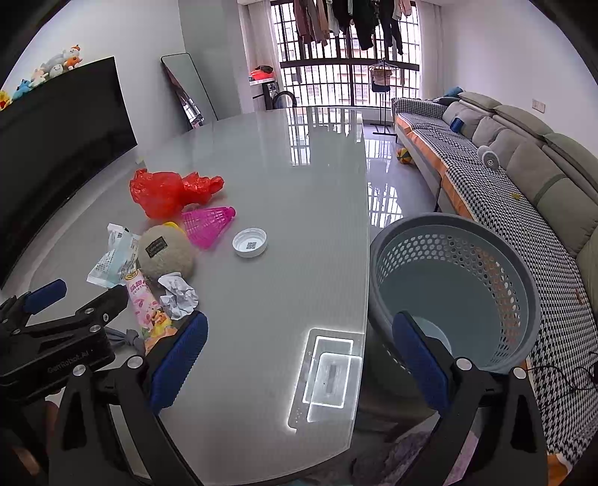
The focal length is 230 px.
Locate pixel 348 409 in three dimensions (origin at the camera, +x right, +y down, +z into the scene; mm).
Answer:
(35, 110, 136)

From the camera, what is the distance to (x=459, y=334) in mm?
346

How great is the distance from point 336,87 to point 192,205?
12.532ft

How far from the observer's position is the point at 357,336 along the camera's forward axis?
0.18 m

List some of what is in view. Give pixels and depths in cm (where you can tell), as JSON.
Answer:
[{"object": "grey perforated bin", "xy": [453, 295], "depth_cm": 35.5}, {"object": "sofa", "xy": [523, 168]}]

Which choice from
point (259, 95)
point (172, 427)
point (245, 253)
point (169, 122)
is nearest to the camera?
point (172, 427)

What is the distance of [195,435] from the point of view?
0.403ft

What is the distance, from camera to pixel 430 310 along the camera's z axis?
0.41 meters

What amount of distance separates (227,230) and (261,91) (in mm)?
3118

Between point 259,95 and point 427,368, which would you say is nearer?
point 427,368

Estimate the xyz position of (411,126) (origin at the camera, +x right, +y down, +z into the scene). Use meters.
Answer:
(0.983, -1.131, 1.619)

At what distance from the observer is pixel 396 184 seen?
5.716 ft

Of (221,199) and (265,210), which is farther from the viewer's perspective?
(221,199)

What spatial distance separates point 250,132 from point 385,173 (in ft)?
5.21

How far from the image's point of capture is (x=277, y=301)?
20.9 centimetres

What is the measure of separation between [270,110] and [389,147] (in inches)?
76.39

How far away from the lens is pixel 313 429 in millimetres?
127

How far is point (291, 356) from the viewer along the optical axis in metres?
0.17
